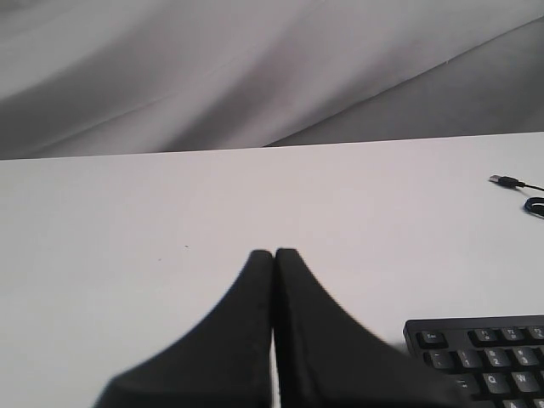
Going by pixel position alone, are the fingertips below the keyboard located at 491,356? no
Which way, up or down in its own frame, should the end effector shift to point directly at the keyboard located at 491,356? down
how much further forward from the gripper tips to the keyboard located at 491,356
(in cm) 11.9 centimeters
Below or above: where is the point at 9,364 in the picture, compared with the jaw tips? below
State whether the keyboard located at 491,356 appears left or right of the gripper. right
